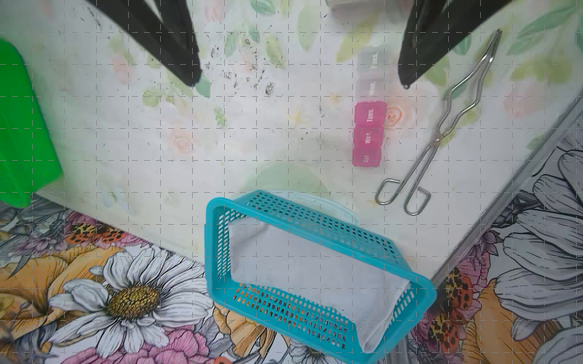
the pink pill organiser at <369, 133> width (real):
4 cm
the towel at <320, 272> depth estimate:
39 cm
